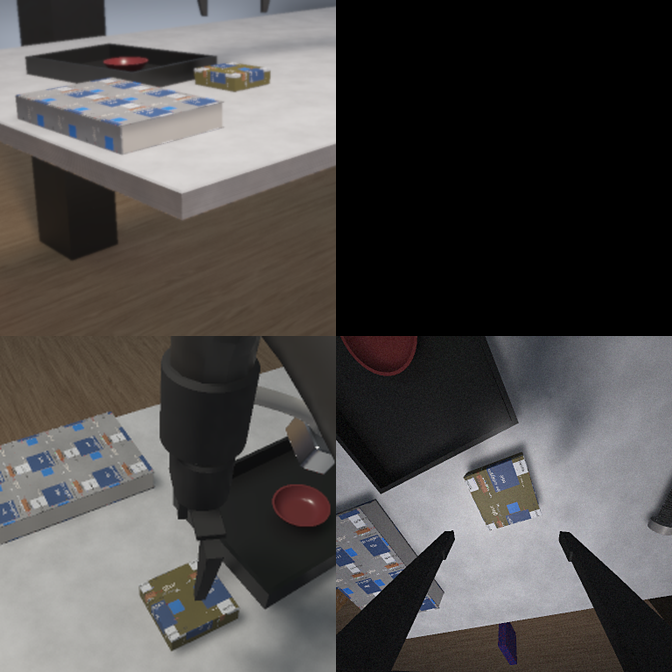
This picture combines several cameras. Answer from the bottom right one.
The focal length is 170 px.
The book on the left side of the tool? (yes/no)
Yes

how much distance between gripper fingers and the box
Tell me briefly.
roughly 3.3in

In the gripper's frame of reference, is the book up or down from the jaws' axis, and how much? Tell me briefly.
Roughly 3.8in down.

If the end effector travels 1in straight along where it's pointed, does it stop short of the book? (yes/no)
Yes

